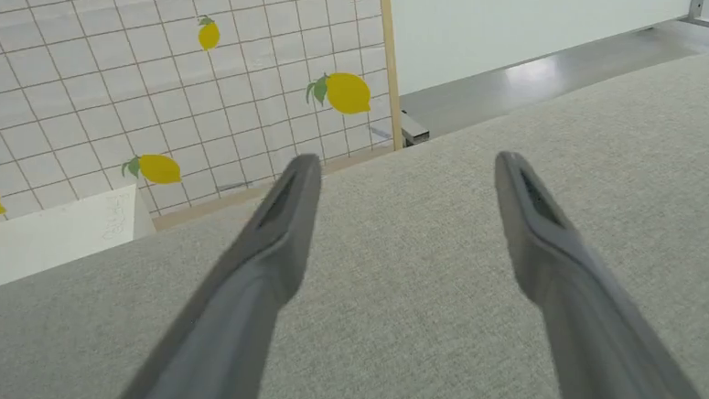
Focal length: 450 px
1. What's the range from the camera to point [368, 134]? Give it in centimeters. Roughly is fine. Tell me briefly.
The z-distance from the camera to point [368, 134] is 86 cm.
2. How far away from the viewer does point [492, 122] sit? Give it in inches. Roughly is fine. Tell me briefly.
Along the camera's viewing axis, point [492, 122] is 14 in out.
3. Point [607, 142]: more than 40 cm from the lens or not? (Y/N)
N
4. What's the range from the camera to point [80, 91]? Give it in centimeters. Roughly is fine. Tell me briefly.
From the viewpoint of this photo, point [80, 91] is 64 cm away.
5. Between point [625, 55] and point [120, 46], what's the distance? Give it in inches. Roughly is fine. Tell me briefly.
Going straight from point [625, 55] to point [120, 46] covers 52 in.
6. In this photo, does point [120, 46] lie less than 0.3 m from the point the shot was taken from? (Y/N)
N
